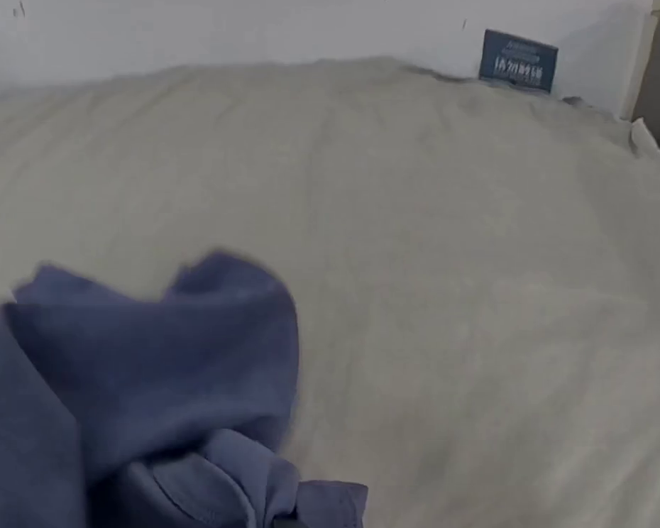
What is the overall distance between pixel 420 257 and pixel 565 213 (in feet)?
0.563

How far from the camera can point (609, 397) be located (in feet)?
0.625

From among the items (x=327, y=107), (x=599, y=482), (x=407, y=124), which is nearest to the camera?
(x=599, y=482)

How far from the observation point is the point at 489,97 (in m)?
0.643

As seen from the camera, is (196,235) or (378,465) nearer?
(378,465)

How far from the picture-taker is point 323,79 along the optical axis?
26.32 inches

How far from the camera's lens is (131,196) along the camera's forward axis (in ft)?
1.087

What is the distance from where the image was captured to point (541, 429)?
17.9cm

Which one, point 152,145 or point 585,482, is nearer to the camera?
point 585,482

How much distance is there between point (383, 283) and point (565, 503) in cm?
16.2

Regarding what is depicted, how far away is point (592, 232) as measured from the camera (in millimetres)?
313

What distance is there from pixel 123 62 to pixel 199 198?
0.870 metres

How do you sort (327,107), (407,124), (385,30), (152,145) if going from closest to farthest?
1. (152,145)
2. (407,124)
3. (327,107)
4. (385,30)

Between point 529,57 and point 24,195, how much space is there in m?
0.987

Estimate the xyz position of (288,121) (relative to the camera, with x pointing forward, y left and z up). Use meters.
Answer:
(0.469, 0.045, 0.171)

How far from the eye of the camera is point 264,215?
0.997ft

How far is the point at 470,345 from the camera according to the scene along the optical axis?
21.6 cm

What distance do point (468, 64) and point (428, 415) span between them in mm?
894

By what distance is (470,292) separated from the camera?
0.812 feet

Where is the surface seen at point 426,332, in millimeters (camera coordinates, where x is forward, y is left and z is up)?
(223, -55, -37)

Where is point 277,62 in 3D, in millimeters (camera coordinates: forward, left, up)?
(892, 106, 483)

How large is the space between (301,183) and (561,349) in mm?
236

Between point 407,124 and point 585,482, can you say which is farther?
point 407,124
